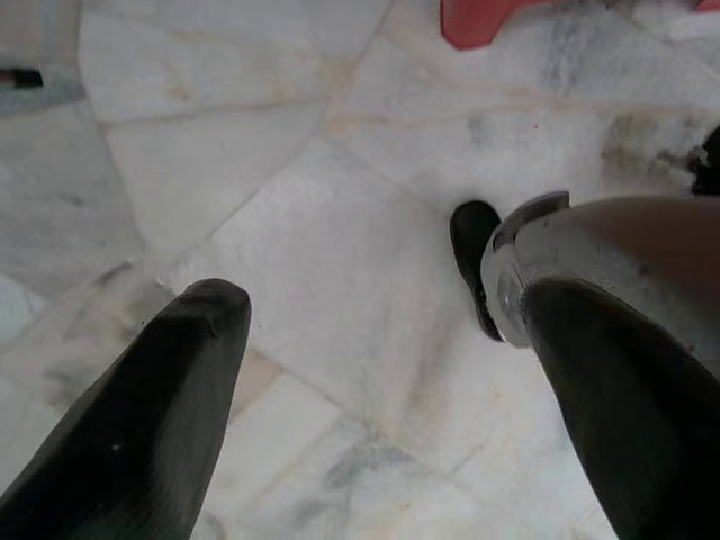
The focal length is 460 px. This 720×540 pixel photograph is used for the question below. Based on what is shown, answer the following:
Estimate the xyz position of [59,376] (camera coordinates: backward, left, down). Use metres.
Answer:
(-0.717, 0.483, 0.173)

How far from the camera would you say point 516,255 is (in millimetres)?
317

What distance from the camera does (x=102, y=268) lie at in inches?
26.53

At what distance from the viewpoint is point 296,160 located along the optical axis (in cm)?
61.9

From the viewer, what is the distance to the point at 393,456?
67.3 centimetres

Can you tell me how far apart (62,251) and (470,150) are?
609 mm

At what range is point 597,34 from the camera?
55.8 centimetres

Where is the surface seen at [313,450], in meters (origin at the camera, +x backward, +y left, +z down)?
(-0.685, 0.076, 0.276)

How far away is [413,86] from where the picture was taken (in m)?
0.587

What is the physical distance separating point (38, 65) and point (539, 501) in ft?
3.121

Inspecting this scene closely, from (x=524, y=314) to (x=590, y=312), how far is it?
2.5 centimetres

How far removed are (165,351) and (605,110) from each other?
0.641m

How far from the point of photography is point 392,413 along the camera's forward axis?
661 millimetres

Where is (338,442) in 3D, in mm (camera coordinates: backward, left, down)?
(-678, 39, 262)

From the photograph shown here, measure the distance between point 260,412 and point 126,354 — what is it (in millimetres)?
662

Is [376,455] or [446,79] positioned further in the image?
[376,455]

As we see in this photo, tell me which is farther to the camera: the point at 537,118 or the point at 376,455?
the point at 376,455

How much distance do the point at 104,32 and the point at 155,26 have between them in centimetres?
7.4

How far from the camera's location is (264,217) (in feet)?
2.087

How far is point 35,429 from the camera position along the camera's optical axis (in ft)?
2.438
